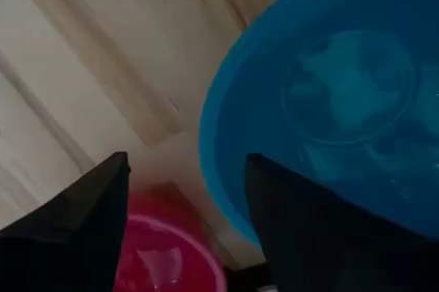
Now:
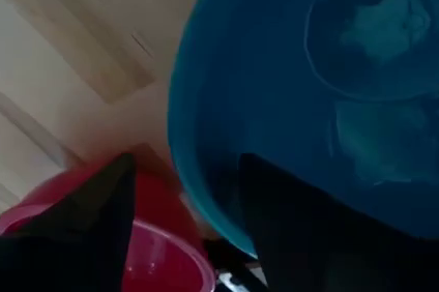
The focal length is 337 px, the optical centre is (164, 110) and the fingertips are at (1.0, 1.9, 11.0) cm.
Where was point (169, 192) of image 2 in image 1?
[191, 219]
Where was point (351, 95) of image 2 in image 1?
[315, 140]
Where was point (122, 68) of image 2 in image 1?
[159, 119]
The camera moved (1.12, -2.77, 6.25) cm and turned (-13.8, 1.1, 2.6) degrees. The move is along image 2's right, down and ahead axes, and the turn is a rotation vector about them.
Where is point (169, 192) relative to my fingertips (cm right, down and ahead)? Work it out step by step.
In image 1: (191, 219)
Lens distortion: small
With the camera's turn undone = (191, 219) rotated by (13.8, -1.1, -2.6) degrees = (186, 133)
Parallax in y = 133 - 192 = -59 px
Pixels from centre = 133 - 110 = 23 px
Depth = (focal length * move down - pixels from centre * move ahead) / parallax = (337 * (-2.77) - 23 * 6.25) / (-59) = (-933.49 - 143.75) / (-59) = -1077.24 / (-59) = 18.3 cm
Right of the camera = (x - centre x) * depth / focal length = (169 - 164) * 18.3 / 337 = 0.3 cm
Down from the camera = (y - centre y) * depth / focal length = (192 - 110) * 18.3 / 337 = 4.5 cm
Offset = (right, down, depth) - fingertips = (0.3, 4.5, 18.3) - (1.0, 1.9, 11.0) = (-0.7, 2.6, 7.3) cm
Between the fingers? no
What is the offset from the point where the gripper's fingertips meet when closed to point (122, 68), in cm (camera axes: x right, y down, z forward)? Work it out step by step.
In image 1: (159, 119)
Lens distortion: small
With the camera's turn undone = (159, 119) rotated by (13.8, -1.1, -2.6) degrees = (151, 37)
Parallax in y = 37 - 68 = -31 px
Pixels from centre = 37 - 110 = -73 px
Depth = (focal length * move down - pixels from centre * move ahead) / parallax = (337 * (-2.77) - (-73) * 6.25) / (-31) = (-933.49 - (-456.25)) / (-31) = -477.24 / (-31) = 15.4 cm
Right of the camera = (x - centre x) * depth / focal length = (122 - 164) * 15.4 / 337 = -1.9 cm
Down from the camera = (y - centre y) * depth / focal length = (68 - 110) * 15.4 / 337 = -1.9 cm
Offset = (right, down, depth) - fingertips = (-1.9, -1.9, 15.4) - (1.0, 1.9, 11.0) = (-2.9, -3.8, 4.4) cm
Between the fingers? no
